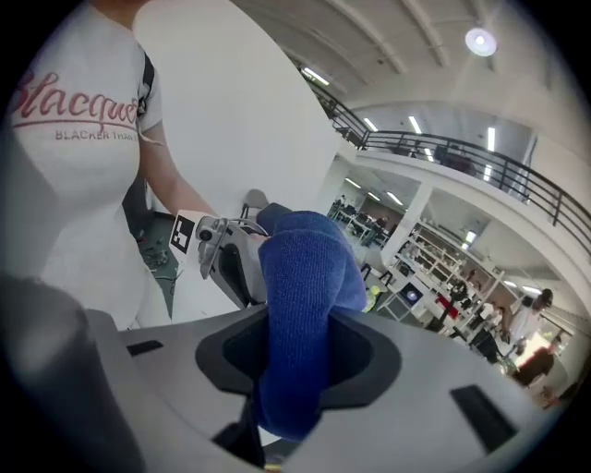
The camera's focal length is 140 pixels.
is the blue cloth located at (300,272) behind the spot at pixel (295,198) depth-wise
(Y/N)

N

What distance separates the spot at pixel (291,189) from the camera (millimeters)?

Approximately 2133 millimeters

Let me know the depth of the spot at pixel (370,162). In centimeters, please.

Approximately 325.0 centimeters

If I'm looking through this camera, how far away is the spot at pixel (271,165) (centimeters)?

Approximately 179.2 centimeters

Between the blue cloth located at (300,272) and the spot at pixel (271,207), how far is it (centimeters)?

Approximately 143.5 centimeters

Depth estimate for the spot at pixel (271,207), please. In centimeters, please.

Approximately 146.3 centimeters

